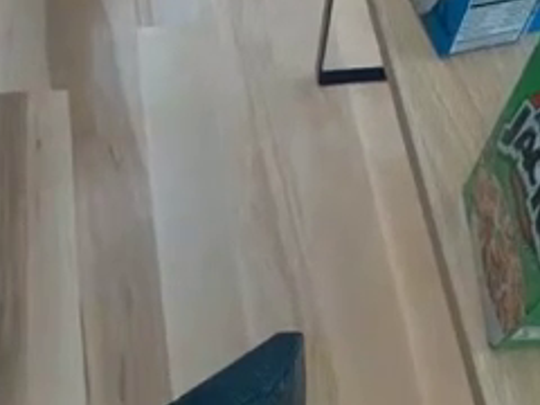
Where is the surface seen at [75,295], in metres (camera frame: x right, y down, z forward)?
(-0.106, 0.053, 0.427)

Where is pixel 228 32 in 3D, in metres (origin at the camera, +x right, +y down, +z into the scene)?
(-0.027, -0.118, 0.523)

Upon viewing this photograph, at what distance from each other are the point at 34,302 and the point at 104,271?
40 mm

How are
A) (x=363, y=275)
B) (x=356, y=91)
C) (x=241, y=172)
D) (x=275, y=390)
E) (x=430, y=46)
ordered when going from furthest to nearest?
1. (x=356, y=91)
2. (x=241, y=172)
3. (x=363, y=275)
4. (x=430, y=46)
5. (x=275, y=390)

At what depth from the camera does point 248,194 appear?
46.3 cm

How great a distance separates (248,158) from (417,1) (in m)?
0.17

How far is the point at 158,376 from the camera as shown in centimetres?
40.7

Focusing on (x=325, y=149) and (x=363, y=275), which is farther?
(x=325, y=149)

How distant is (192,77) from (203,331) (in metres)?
0.18

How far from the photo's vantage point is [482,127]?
31.5 centimetres

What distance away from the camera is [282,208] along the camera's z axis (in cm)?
45.9

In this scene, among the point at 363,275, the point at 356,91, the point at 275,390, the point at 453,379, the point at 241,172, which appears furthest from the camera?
the point at 356,91

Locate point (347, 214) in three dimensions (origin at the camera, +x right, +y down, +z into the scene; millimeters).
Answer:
(50, 8, 459)

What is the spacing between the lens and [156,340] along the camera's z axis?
41.6cm

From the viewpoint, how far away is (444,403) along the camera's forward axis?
1.320 feet

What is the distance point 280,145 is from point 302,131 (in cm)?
1.8

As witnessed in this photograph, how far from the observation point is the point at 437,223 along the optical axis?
0.29m

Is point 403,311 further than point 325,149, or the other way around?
point 325,149

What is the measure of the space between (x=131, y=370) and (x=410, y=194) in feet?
0.66

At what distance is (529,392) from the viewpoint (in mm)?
258

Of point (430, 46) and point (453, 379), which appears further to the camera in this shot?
point (453, 379)

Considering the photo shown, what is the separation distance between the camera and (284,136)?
48.4 centimetres

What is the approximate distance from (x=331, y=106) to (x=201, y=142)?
9.1 centimetres
